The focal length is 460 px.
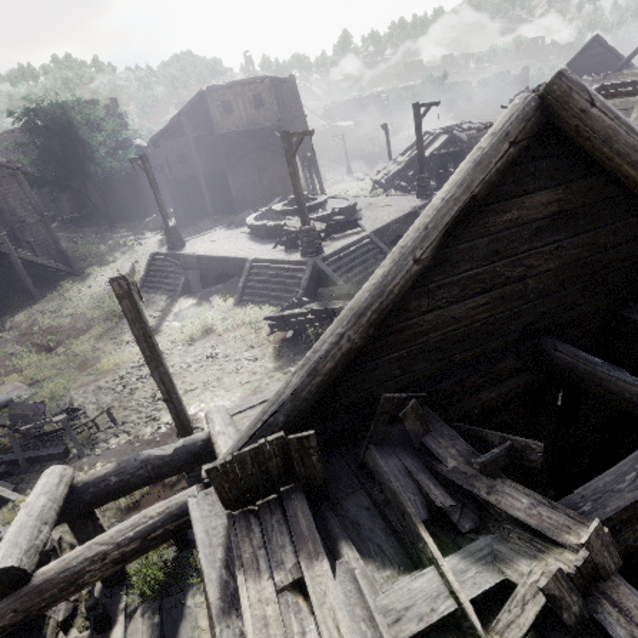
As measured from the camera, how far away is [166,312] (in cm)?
2182

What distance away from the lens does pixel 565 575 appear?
283cm

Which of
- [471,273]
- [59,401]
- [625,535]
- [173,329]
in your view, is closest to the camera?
[625,535]

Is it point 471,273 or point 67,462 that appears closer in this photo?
point 471,273

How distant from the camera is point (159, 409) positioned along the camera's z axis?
13.8m

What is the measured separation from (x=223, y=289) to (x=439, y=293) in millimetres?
18807

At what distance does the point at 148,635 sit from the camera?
6.88m

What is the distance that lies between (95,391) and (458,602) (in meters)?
15.2

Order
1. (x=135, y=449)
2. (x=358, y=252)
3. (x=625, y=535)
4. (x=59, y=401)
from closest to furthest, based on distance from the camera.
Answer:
(x=625, y=535) < (x=135, y=449) < (x=59, y=401) < (x=358, y=252)

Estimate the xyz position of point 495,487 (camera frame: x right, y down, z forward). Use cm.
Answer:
(161, 153, 388)

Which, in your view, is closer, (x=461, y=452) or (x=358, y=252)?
(x=461, y=452)

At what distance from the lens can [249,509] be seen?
4.45 m

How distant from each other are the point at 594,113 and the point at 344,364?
365 cm

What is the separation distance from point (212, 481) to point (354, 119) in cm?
8528

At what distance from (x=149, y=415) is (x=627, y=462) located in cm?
1237

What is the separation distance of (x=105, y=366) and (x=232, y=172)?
26.3 metres

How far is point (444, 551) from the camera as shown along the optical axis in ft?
12.3

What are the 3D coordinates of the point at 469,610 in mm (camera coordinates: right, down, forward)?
(1099, 2117, 3058)

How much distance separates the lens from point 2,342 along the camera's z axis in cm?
2384

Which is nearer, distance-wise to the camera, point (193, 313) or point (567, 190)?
point (567, 190)

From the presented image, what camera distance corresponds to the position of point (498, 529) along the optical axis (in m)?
3.66

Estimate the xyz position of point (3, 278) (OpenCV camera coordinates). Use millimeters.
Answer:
(-18423, -2240, 29793)

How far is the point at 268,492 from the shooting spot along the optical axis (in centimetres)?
451
